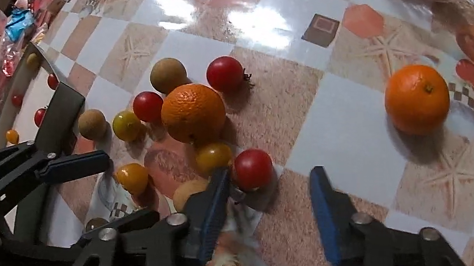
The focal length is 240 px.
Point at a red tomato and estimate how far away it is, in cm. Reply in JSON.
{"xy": [253, 168], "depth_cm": 11.7}
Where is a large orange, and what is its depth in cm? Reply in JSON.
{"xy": [417, 93], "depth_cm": 10.1}
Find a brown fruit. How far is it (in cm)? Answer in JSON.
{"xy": [169, 74], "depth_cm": 14.4}
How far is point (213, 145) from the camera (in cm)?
12.7
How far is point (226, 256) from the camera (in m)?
0.12
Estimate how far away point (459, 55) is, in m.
0.13
